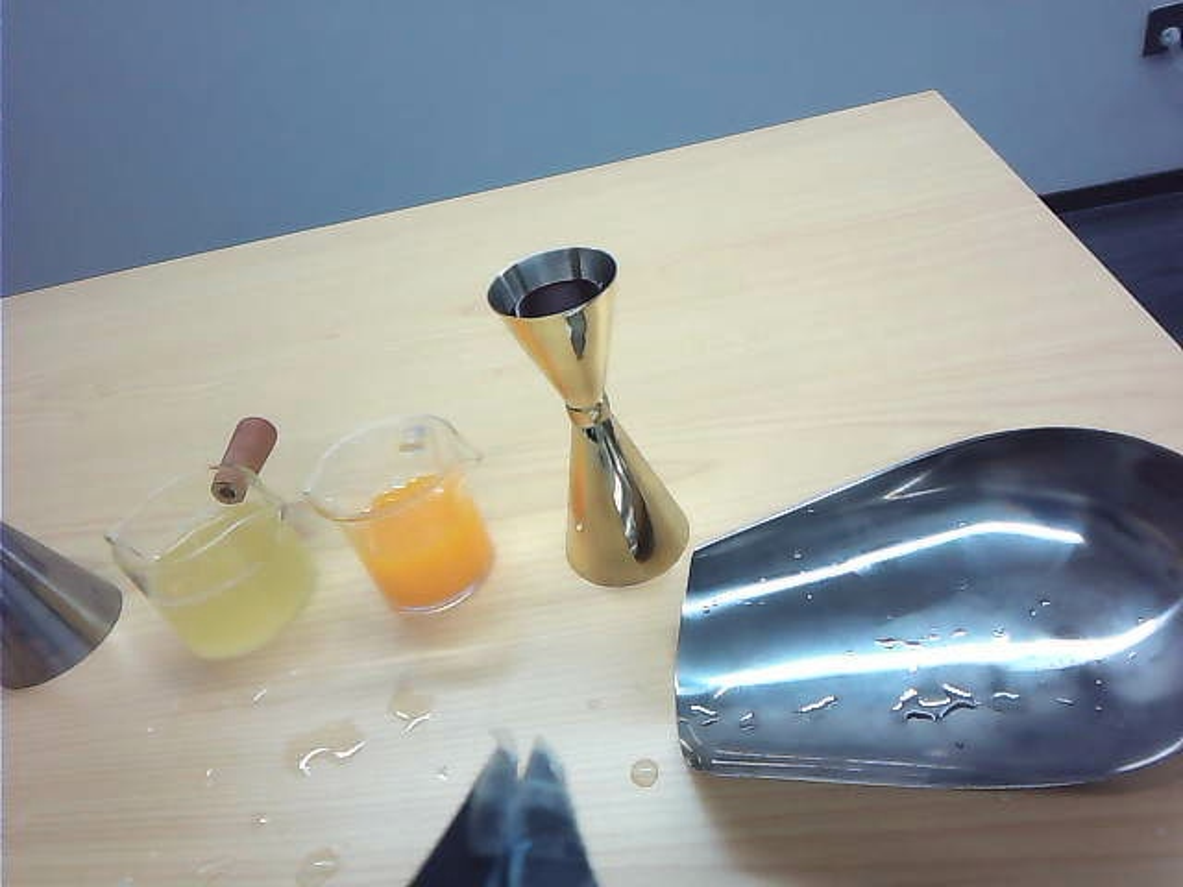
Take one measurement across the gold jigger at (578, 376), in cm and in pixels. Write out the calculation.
Actual span ≈ 13.1 cm
Endpoints: (544, 254), (635, 581)
Span in the image = √((635 - 544)² + (581 - 254)²) = 339 px
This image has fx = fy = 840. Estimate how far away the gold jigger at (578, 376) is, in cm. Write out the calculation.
Distance = focal length × actual span / span in the image = 840 × 13.1 / 339 = 32.5 cm
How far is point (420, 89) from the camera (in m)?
1.671
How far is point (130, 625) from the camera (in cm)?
38.0
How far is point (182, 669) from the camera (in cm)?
35.2
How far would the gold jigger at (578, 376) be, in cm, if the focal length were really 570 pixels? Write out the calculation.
Distance = focal length × actual span / span in the image = 570 × 13.1 / 339 = 22.0 cm
